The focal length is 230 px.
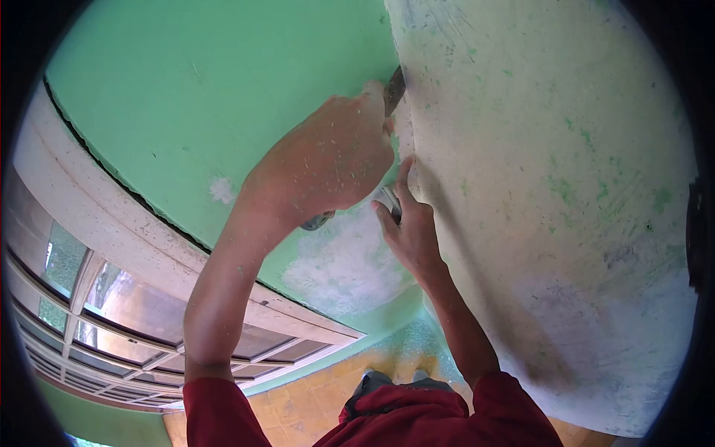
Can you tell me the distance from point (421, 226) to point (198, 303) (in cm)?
27.0

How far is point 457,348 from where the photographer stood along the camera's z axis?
0.320 metres

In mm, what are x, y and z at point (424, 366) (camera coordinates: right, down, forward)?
(442, 842, 1247)

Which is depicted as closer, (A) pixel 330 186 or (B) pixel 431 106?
(A) pixel 330 186

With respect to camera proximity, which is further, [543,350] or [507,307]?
[507,307]

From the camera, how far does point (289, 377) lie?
132.9cm

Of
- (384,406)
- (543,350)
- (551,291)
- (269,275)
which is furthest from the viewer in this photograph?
(384,406)

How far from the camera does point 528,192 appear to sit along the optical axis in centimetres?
14.8

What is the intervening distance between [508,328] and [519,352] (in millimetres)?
58

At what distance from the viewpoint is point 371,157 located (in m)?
0.132

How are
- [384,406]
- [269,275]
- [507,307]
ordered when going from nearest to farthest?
[507,307] → [269,275] → [384,406]

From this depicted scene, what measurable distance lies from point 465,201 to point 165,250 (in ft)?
1.303

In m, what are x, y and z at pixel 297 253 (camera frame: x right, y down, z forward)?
(-0.093, 0.030, 0.363)

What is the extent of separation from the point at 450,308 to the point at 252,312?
393mm

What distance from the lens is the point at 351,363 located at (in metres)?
1.362

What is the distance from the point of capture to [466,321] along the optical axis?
316 millimetres

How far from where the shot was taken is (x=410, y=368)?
4.149 ft

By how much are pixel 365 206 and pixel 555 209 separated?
10.72 inches

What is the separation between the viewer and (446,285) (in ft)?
1.003

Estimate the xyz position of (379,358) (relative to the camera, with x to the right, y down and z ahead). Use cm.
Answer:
(16.1, 80.9, 134.0)

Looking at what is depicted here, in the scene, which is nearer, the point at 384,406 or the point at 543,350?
the point at 543,350

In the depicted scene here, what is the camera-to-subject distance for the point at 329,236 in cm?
37.0

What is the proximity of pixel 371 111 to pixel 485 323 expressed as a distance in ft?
1.423
